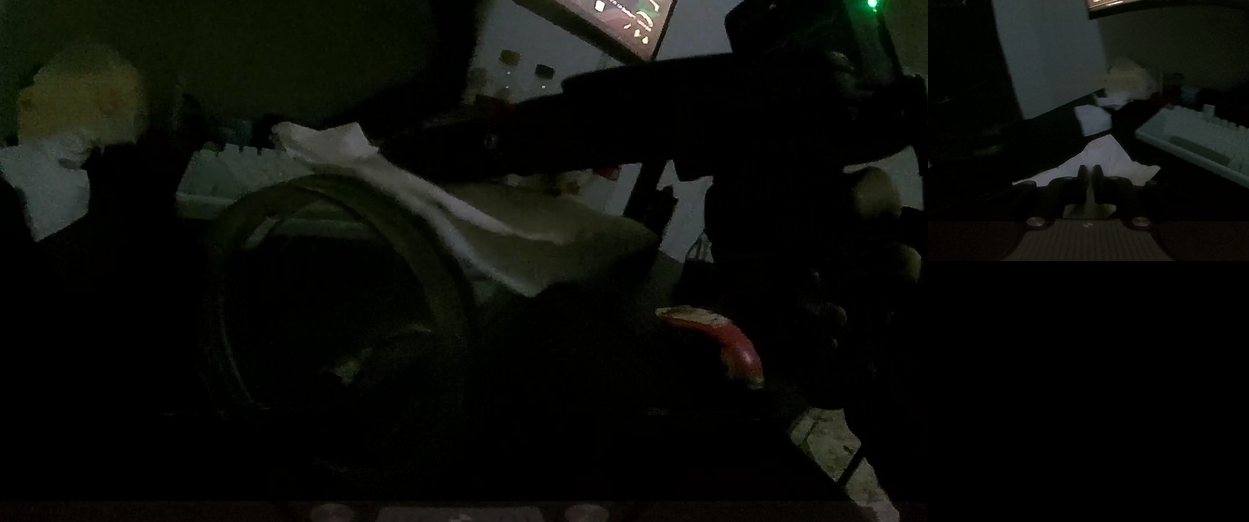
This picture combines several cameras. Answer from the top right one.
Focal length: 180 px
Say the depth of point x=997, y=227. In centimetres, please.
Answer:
4.9
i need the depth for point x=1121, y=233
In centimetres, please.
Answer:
5.1
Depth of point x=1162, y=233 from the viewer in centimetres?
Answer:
4.8
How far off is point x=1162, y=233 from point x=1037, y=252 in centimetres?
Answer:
4.0
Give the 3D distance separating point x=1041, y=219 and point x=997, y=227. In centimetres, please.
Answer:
1.6
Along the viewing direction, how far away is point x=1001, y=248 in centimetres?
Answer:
4.0
